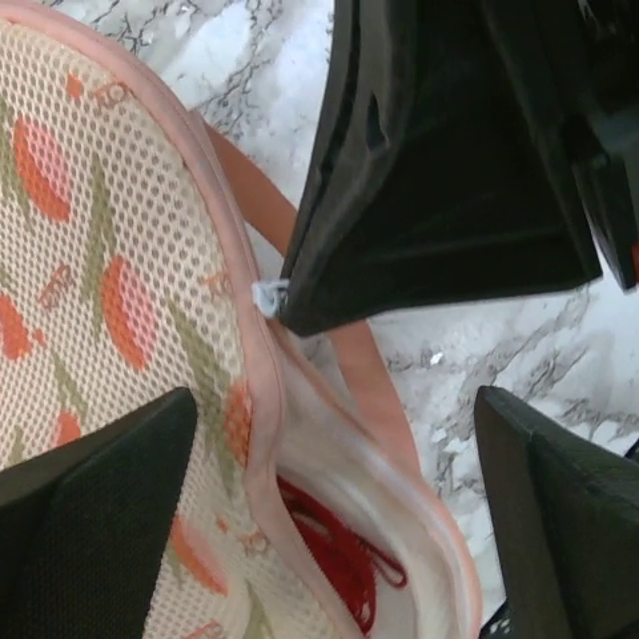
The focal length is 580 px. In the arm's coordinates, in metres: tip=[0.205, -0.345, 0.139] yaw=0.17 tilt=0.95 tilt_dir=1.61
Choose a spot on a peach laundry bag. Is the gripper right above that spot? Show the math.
Peach laundry bag: at (56, 199)
Where the gripper would land: (328, 395)
Error right in the image: about -0.075 m
Error up in the image: about 0.054 m
Image right, in the arm's axes = (cos(yaw), sin(yaw)) = (cos(0.17), sin(0.17)) = (0.986, 0.169)
Image up, in the arm's axes = (-sin(yaw), cos(yaw)) = (-0.169, 0.986)
Move = error right * image right + error up * image up = -0.075 * (0.986, 0.169) + 0.054 * (-0.169, 0.986) = (-0.083, 0.041) m
Goal = tip + move = (0.205, -0.345) + (-0.083, 0.041) = (0.122, -0.304) m
Length of the move = sqrt((-0.083)^2 + 0.041^2) = 0.093 m
Lined up (within 0.02 m)? 0.093 >= 0.02, so no
